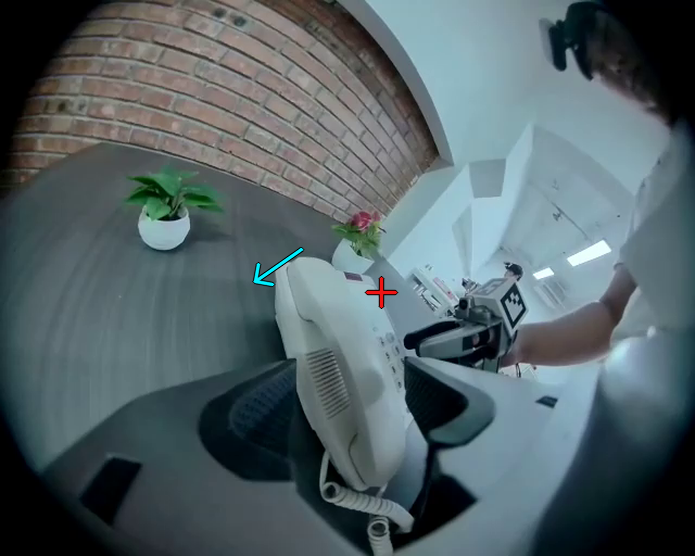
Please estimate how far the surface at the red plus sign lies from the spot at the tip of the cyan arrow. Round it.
34 centimetres
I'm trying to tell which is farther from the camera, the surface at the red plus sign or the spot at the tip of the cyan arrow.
the surface at the red plus sign
